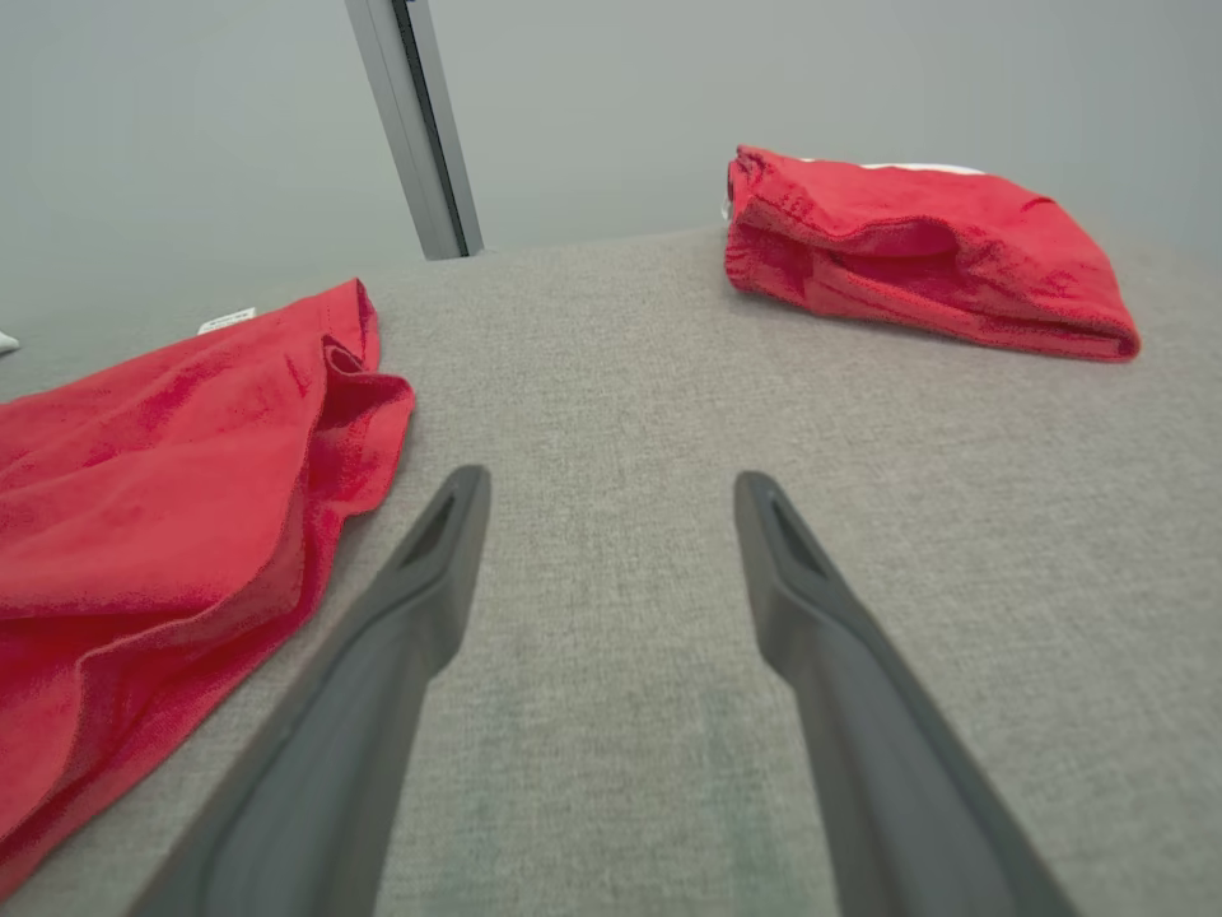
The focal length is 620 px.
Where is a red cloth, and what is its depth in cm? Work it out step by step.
Pixel: (946, 252)
Opposite edges: (731, 223), (1114, 278)
Size in pixels = √((1114 - 731)² + (278 - 223)²) = 387 px
Actual size ≈ 14.0 cm
Distance = focal length · actual size / size in pixels = 620 · 14.0 / 387 = 22.4 cm
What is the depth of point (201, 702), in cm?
14.3
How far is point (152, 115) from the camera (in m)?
0.54
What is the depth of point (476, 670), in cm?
14.7
